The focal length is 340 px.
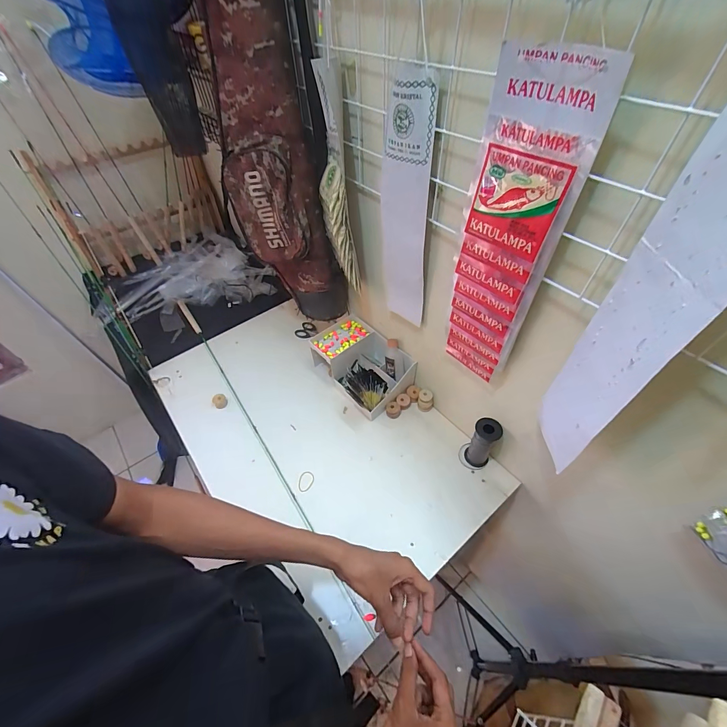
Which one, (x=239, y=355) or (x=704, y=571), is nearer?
(x=704, y=571)

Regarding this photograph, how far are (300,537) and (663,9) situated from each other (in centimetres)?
58.6

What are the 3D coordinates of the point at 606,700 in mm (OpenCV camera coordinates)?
(278, 386, 387)

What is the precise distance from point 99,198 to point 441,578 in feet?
5.38

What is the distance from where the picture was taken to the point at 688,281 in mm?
268

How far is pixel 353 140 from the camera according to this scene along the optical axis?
0.56 metres

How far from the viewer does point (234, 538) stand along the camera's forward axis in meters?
0.39

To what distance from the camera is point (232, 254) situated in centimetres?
112.2

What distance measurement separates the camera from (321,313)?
86.1 cm

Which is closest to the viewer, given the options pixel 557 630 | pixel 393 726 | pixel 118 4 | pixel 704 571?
pixel 393 726

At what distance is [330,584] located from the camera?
1.885ft

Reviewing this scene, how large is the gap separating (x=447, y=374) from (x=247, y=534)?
0.49 metres

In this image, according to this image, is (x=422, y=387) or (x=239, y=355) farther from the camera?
(x=239, y=355)

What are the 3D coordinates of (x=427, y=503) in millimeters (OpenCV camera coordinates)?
(125, 271, 656)

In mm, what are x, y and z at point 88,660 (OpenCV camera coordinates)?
(-166, 179, 204)

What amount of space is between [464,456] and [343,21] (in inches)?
30.19

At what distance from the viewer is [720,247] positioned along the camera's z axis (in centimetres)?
24.5

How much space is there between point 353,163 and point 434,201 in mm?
203

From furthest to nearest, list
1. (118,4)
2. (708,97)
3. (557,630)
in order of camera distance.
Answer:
(557,630), (118,4), (708,97)

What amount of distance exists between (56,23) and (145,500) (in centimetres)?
109.4

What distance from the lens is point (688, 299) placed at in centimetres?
26.8

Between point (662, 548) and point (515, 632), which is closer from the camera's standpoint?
point (662, 548)

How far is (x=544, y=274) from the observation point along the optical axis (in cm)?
40.5
